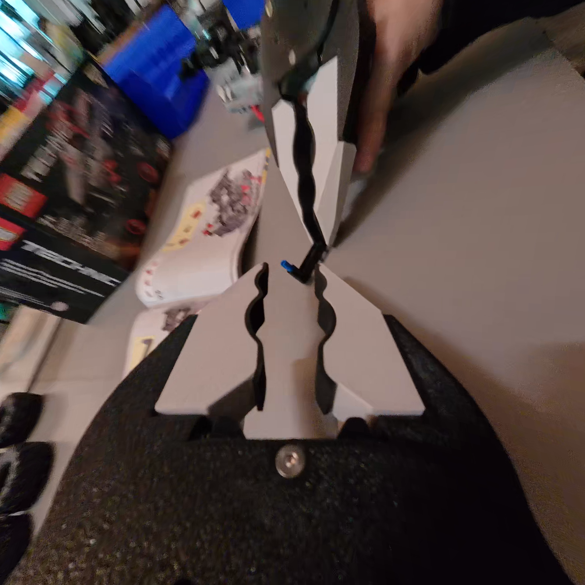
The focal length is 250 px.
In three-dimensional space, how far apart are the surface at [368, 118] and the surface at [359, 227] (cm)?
Around 7 centimetres, point to point.
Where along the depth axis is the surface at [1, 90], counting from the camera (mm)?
Its depth is about 4247 millimetres.
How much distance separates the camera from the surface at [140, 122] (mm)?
The camera is 373 millimetres from the surface at [140, 122].
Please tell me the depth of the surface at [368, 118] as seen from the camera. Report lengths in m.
The camera is 0.16 metres from the surface at [368, 118].
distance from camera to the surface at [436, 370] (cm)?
7 centimetres.
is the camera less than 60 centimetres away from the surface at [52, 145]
Yes
